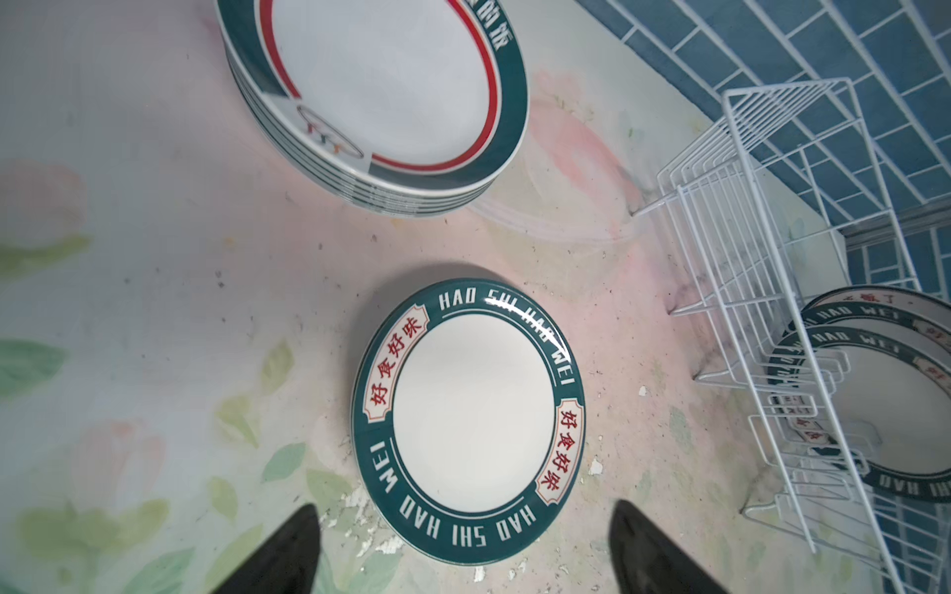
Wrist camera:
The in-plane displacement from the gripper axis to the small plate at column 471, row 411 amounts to 0.01 m right and 0.08 m down.
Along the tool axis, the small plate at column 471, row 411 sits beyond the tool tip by 0.14 m.
